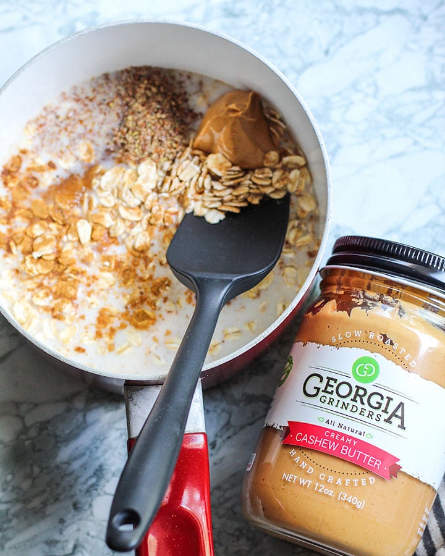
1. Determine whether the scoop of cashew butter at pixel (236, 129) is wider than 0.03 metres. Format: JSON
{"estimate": true}
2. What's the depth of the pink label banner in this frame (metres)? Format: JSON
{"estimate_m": 0.457}
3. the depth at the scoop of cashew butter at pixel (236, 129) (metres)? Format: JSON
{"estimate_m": 0.533}
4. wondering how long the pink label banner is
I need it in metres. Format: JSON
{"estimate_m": 0.057}
